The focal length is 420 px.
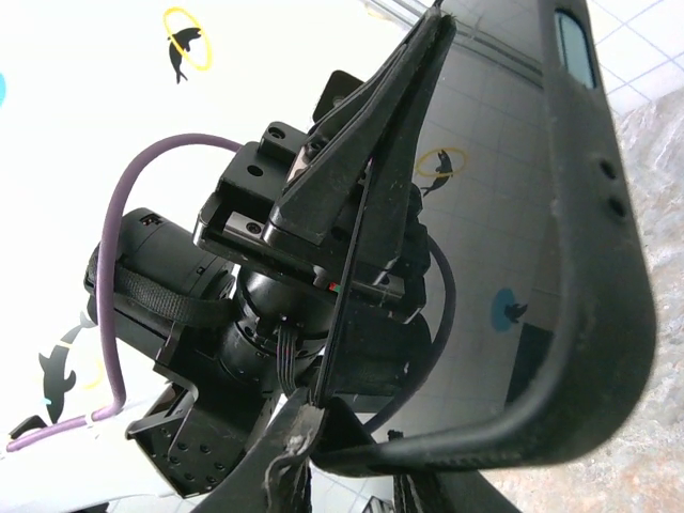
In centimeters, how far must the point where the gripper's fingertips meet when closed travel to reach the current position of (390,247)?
6.3

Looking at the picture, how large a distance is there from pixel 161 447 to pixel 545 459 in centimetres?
23.9

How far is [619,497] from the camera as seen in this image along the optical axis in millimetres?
320

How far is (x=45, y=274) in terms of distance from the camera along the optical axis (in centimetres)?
66.5

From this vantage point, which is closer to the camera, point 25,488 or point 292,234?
point 292,234

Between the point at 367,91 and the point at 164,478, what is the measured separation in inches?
9.13

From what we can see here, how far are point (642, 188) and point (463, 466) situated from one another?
1.880 feet

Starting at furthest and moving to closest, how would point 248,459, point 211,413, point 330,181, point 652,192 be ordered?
point 652,192 → point 211,413 → point 330,181 → point 248,459

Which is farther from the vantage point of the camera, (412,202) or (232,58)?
(232,58)

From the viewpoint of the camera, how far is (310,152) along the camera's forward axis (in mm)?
163

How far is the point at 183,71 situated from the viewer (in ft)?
2.234

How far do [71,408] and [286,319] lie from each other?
677 mm

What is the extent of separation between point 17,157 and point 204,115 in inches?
11.87

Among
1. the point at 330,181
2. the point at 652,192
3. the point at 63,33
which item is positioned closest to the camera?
the point at 330,181

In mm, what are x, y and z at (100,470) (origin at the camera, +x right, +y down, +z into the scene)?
(-162, 141, 273)

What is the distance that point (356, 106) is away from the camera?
157 millimetres

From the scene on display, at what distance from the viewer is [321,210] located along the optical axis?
0.140 m

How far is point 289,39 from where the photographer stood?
2.283ft

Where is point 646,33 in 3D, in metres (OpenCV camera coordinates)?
(0.377, -0.281, 0.520)

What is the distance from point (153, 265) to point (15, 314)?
0.631m

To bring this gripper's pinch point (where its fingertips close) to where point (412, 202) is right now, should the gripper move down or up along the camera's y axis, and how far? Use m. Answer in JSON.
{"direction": "up", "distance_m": 0.053}

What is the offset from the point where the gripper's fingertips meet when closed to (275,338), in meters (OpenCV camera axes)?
(-0.035, 0.003, 0.100)

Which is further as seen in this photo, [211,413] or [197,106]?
[197,106]

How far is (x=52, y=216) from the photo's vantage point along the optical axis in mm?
665

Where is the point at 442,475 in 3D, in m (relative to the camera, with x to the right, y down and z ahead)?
(0.014, 0.032, 0.061)

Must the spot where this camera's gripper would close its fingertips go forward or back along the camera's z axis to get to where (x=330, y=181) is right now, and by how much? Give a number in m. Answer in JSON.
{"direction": "forward", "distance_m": 0.042}

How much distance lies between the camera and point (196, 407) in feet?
0.709
